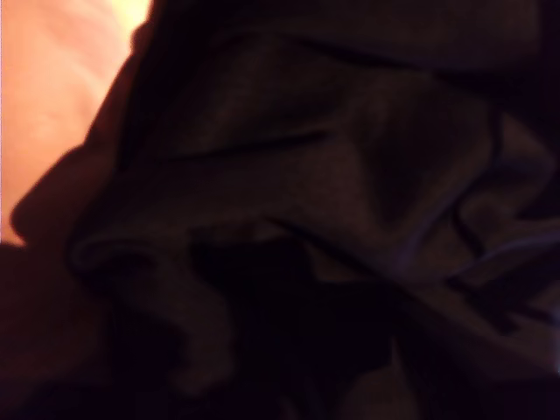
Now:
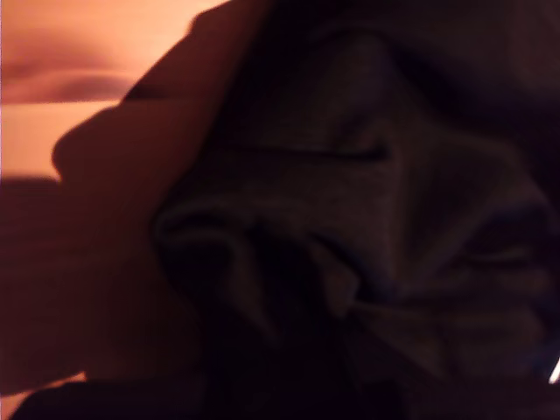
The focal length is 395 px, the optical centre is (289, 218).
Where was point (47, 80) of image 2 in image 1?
out of view
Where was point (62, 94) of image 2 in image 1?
out of view
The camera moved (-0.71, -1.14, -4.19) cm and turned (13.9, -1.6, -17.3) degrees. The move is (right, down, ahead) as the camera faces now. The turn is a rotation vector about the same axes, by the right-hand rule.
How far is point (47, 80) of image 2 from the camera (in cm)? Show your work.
Same point in image 1: out of view, so can't triangulate
Depth ~ 11.2 cm
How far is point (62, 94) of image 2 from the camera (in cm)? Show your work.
Same point in image 1: out of view, so can't triangulate
Depth ~ 11.4 cm
